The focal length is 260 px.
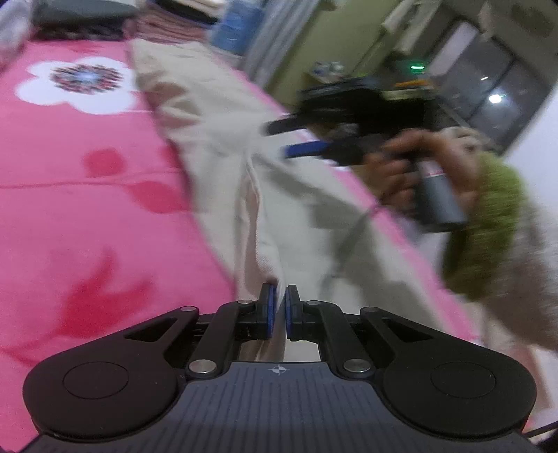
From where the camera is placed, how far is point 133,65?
37.0 centimetres

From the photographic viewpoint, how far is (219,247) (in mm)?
221

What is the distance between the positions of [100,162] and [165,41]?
0.62 meters

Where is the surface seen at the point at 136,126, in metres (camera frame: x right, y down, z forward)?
(-0.178, -0.127, 0.268)

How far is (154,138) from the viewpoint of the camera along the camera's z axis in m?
0.27

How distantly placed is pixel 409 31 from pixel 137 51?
8.903 ft

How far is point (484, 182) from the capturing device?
0.18 meters

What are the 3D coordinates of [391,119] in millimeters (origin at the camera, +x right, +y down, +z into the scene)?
(114, -115, 237)

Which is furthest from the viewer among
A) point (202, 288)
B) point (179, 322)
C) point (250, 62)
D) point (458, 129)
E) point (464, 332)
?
point (250, 62)

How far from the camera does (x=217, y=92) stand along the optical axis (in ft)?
1.34

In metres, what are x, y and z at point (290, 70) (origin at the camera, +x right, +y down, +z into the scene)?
(0.076, -1.247, 1.782)

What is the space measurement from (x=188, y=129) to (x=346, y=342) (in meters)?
0.30

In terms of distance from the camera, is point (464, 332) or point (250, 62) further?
point (250, 62)

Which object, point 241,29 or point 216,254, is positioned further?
point 241,29

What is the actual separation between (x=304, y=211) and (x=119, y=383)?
0.28 m

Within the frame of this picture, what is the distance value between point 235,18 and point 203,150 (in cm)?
171.6

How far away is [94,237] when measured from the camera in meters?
0.16

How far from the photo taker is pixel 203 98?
36.6cm

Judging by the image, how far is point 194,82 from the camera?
0.39 meters

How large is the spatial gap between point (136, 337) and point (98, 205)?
153 millimetres

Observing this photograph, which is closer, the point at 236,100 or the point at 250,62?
the point at 236,100

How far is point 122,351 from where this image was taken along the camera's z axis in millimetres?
61

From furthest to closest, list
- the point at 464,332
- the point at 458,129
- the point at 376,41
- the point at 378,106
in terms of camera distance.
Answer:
1. the point at 376,41
2. the point at 458,129
3. the point at 464,332
4. the point at 378,106
